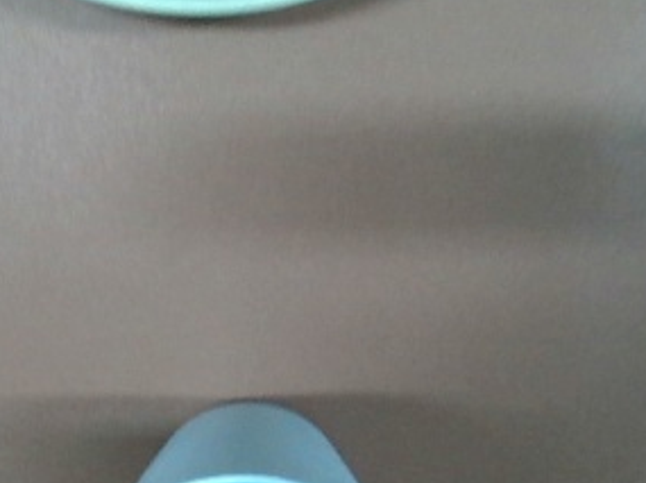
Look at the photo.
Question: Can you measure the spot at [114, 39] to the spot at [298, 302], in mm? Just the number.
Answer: 88

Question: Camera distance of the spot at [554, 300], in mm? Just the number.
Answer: 257

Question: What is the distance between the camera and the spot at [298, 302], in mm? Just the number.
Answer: 252

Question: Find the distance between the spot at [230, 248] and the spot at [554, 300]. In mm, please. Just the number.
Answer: 92

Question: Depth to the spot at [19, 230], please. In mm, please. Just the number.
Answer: 243

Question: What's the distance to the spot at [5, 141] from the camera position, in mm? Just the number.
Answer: 239

